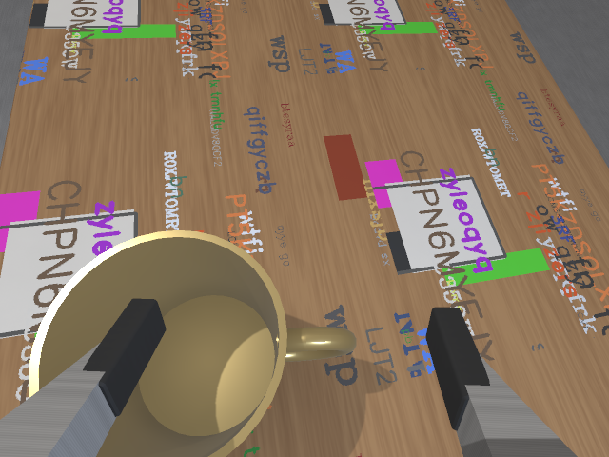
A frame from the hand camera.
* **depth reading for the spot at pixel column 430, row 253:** 10.4 inches
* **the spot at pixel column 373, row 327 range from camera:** 9.3 inches
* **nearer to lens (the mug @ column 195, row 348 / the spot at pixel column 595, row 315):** The mug @ column 195, row 348
